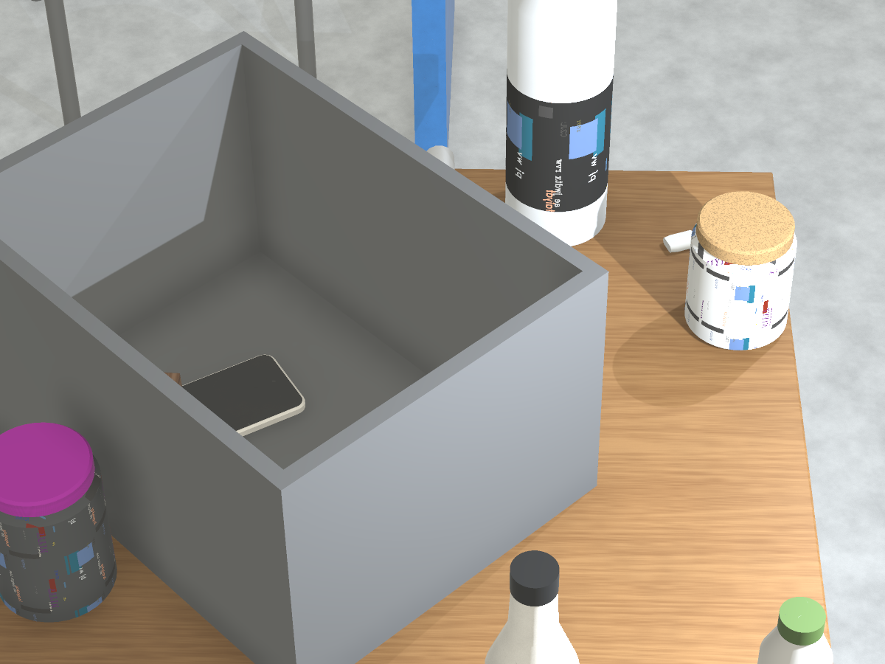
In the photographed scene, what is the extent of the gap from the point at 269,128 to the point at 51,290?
307 millimetres

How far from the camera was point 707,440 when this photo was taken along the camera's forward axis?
1.730m

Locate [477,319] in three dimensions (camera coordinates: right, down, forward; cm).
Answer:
(2.7, -1.0, 168.3)

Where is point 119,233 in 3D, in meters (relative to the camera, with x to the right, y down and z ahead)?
(-0.257, -0.078, 1.759)

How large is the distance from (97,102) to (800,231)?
3.711ft

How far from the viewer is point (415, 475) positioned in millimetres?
1503

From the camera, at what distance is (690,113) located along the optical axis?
3.493 meters

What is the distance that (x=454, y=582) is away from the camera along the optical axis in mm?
1616

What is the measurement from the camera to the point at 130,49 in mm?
3634

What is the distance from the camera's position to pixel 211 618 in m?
1.595

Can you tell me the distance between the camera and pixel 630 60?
3.597m

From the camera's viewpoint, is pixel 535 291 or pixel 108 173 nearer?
pixel 535 291

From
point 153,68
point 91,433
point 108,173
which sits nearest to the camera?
point 91,433

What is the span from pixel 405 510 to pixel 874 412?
1.611 m

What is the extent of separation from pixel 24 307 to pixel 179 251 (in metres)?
0.267

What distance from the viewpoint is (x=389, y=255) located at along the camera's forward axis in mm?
1736

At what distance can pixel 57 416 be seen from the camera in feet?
5.343

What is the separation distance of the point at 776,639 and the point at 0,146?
225.9cm

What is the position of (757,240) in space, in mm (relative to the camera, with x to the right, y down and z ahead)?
(248, -72, 1740)

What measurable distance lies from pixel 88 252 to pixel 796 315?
1.609m

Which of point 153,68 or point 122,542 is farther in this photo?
point 153,68

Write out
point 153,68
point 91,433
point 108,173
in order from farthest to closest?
point 153,68 > point 108,173 > point 91,433

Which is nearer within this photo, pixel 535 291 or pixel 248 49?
pixel 535 291
